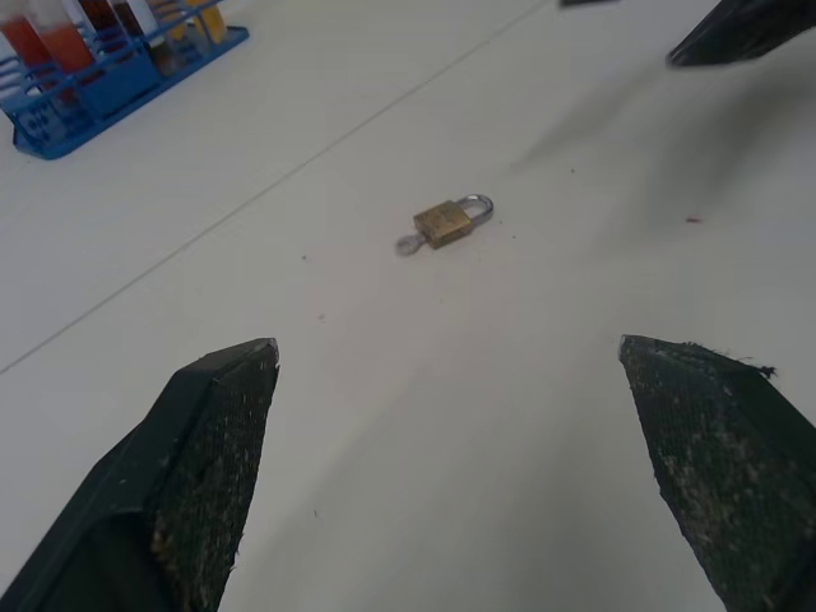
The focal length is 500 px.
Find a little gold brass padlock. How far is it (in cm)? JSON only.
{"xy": [443, 223], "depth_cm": 25.6}
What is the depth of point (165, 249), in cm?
30.7
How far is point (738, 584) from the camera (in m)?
0.068
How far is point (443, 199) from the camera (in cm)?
28.0
